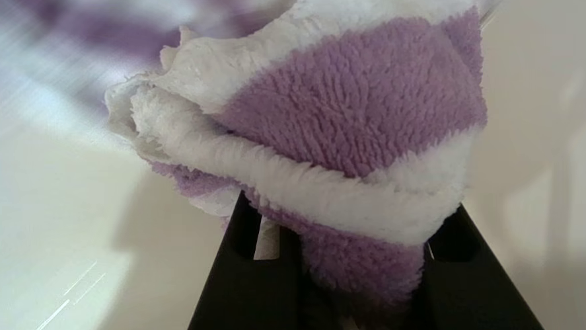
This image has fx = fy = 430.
**Question:** Give the depth of the towel seen at [337, 126] relative to the camera. Answer in cm.
**Answer:** 8.2 centimetres.

**Question:** Give me the depth of the spot at pixel [439, 90]. Answer in cm.
**Answer:** 8.3 centimetres.

**Question:** Which one is farther, camera-wise: the spot at pixel [366, 180] or the spot at pixel [12, 278]?
**Answer:** The spot at pixel [12, 278].

**Question:** Estimate depth: the spot at pixel [121, 73]. Answer in cm.
**Answer:** 22.5 centimetres.

**Question:** Find the distance between the spot at pixel [111, 174] and the towel seen at [337, 126]. Answer in cm.
**Answer:** 17.7 centimetres.

